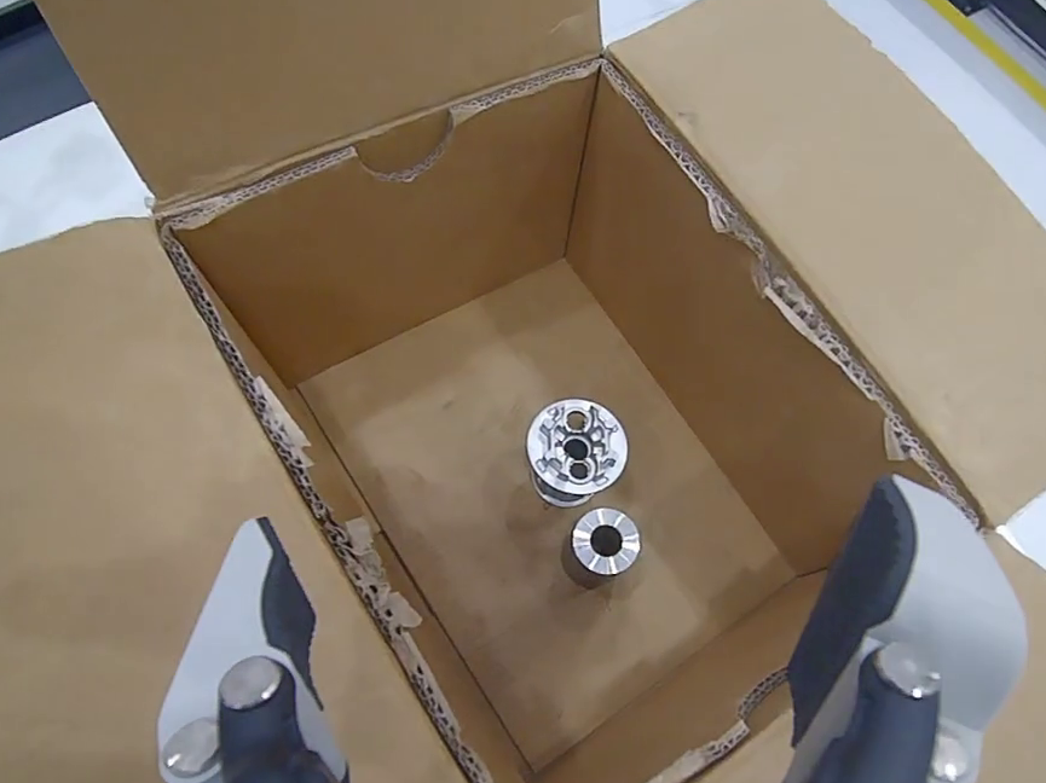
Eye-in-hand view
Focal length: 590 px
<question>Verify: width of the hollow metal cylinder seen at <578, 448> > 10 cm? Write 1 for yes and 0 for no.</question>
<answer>0</answer>
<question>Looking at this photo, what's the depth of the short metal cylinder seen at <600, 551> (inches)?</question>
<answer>13.1 in.</answer>
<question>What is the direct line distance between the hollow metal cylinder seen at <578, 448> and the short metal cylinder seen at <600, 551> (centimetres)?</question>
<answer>5.9 cm.</answer>
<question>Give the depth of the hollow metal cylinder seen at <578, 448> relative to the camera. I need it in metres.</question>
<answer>0.333 m.</answer>
